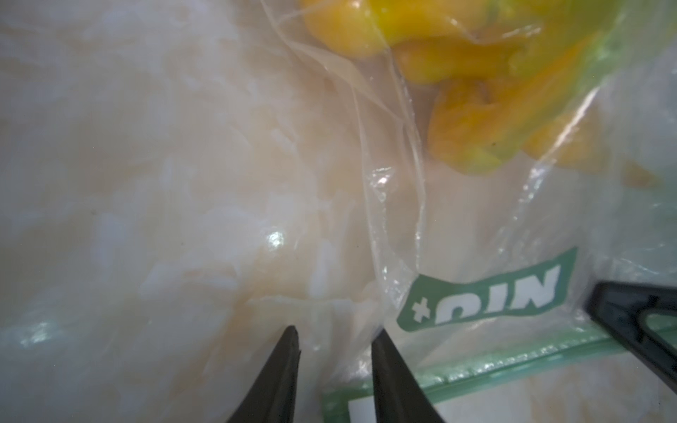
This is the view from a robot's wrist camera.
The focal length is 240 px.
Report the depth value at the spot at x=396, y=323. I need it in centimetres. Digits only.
11.3

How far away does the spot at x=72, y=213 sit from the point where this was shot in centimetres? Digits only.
8.3

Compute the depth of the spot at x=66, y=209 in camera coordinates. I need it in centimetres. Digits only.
8.3

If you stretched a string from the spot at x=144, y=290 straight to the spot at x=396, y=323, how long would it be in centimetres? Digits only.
10.4

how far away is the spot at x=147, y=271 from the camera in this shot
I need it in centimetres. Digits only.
8.7

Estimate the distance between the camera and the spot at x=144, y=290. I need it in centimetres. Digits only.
8.5

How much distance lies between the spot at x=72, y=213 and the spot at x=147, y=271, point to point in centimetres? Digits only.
3.1

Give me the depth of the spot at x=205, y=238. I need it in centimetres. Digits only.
9.6

